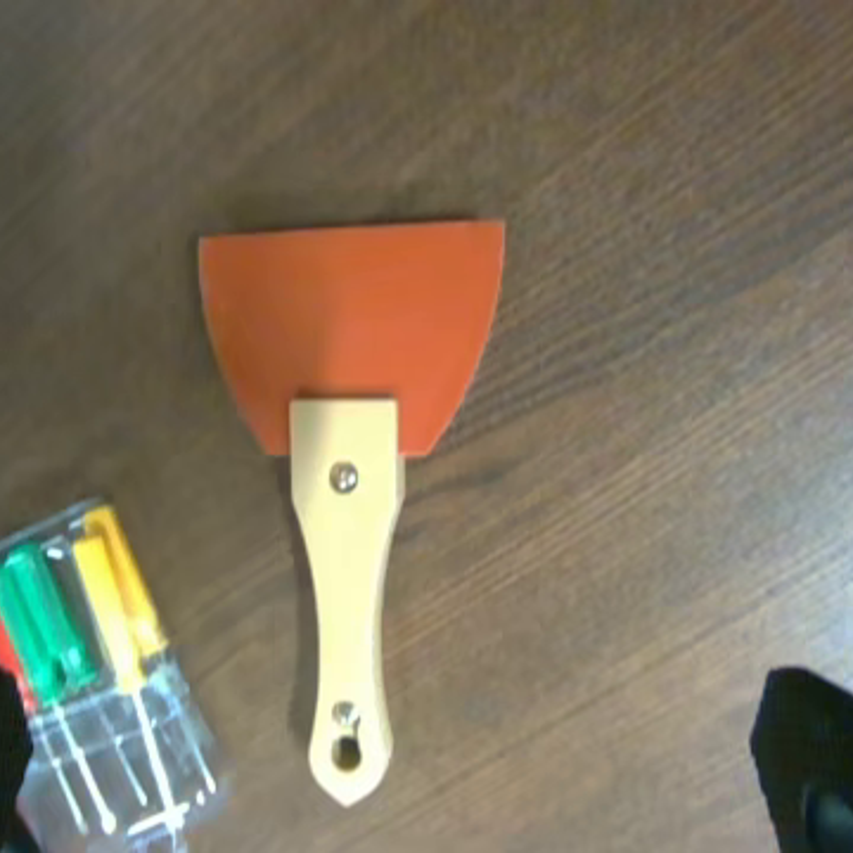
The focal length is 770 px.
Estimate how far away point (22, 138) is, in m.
0.279
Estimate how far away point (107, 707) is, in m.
0.279
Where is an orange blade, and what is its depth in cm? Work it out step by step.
Location: (349, 309)
Edges: (216, 350), (485, 336)
Span in pixels = √((485 − 216)² + (350 − 336)²) = 269 px
True span ≈ 8.7 cm
Distance from the camera = focal length × true span / span in pixels = 770 × 8.7 / 269 = 24.9 cm
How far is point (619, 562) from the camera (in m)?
0.237
